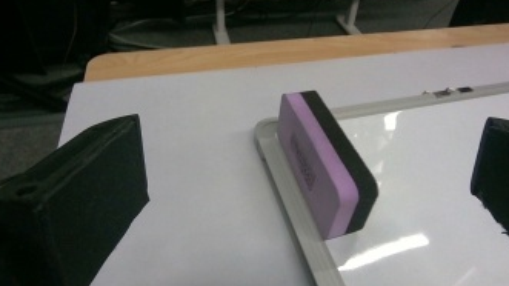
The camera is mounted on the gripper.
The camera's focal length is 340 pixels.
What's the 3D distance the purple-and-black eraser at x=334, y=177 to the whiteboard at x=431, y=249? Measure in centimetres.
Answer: 9.2 cm.
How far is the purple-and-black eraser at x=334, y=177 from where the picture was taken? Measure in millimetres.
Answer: 204 mm.
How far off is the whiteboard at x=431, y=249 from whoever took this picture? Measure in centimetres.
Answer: 22.7 cm.
